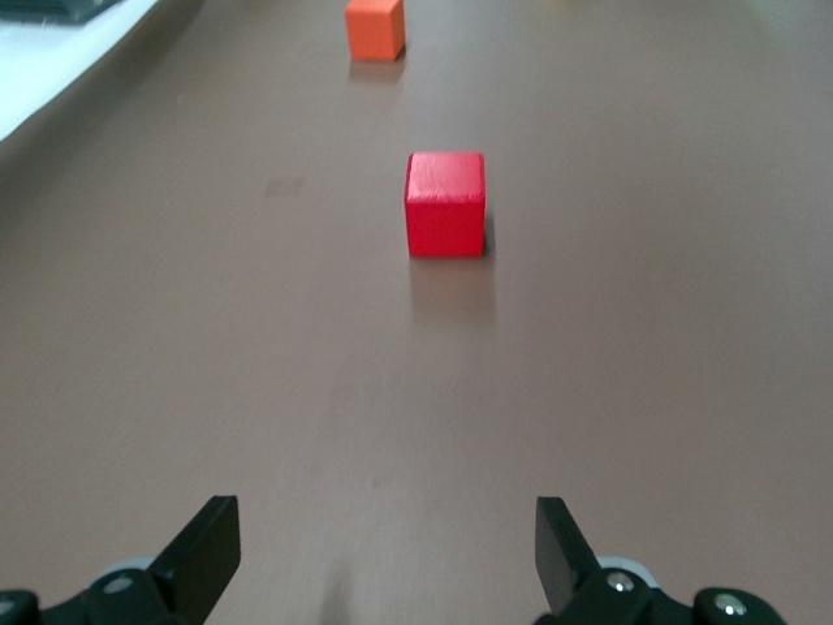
Question: 0.8 inches wide hole, the red block at [444, 181] pass or not
(yes/no)
Answer: no

